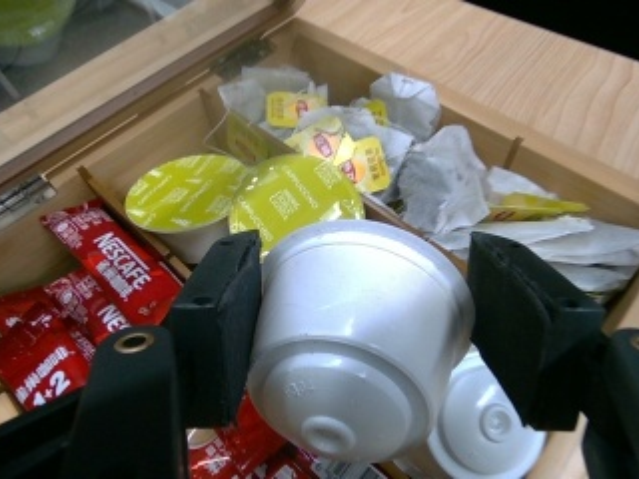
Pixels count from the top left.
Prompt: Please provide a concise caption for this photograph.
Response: A gripper holds a white capsule above a wooden box of beverage sachets and tea bags.

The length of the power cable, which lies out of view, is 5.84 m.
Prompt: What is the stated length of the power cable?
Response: 5.84 m

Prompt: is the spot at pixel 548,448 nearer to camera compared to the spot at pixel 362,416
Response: no

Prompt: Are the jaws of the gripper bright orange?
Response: No, the jaws of the gripper are black.

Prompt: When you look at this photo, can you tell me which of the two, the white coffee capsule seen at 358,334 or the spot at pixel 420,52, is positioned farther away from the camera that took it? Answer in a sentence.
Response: That would be the spot at pixel 420,52.

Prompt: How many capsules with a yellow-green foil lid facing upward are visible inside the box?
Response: Two capsules

